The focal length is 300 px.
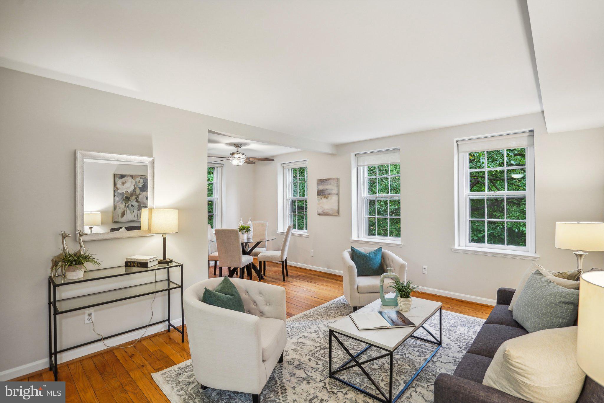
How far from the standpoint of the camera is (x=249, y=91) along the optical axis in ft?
9.16

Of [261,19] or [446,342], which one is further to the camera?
[446,342]

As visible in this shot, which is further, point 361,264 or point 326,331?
point 361,264

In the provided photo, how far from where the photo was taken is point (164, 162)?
124 inches

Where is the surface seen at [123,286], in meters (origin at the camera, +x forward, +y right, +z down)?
(2.90, -1.75, 0.83)

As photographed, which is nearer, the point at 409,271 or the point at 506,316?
the point at 506,316

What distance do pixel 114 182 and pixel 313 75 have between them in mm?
2087

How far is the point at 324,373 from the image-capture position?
92.1 inches

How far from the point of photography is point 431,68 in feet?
7.63

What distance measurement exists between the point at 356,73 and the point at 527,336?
2.06 m

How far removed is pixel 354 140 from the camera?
5.19 meters

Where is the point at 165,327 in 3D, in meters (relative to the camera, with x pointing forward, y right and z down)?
(3.18, -1.46, 1.35)

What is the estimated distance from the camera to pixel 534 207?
366 cm

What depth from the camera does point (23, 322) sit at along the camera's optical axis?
2352mm

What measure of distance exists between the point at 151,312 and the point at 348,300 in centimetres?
218

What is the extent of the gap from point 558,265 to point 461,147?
1831 mm

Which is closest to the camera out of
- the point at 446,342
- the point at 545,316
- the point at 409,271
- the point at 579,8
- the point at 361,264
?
the point at 579,8

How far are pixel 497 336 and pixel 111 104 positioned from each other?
3682 mm

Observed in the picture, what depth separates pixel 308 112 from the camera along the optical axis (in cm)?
352

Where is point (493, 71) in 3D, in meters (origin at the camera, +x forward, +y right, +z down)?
(2.37, 1.53, -1.04)

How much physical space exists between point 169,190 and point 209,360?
1.88 metres

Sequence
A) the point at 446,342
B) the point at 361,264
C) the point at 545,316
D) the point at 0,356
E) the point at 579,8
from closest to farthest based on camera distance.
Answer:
the point at 579,8 < the point at 545,316 < the point at 0,356 < the point at 446,342 < the point at 361,264

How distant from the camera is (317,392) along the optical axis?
2113 millimetres
